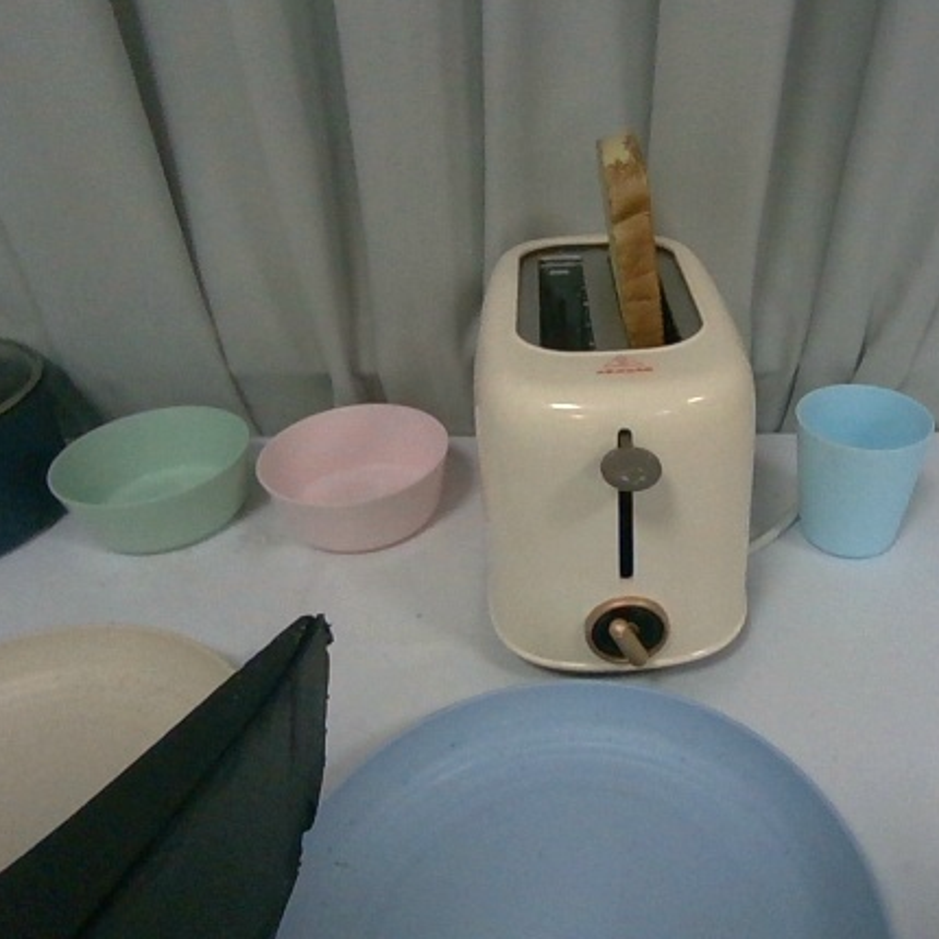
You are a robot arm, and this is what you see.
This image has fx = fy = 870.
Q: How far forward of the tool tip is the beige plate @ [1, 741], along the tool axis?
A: 195 millimetres
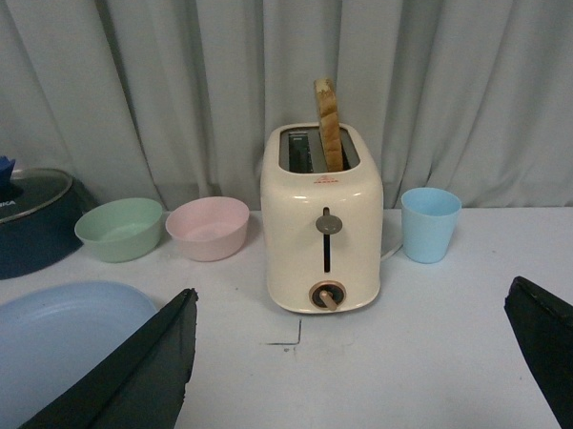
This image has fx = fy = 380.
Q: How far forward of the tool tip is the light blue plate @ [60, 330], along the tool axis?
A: 208 millimetres
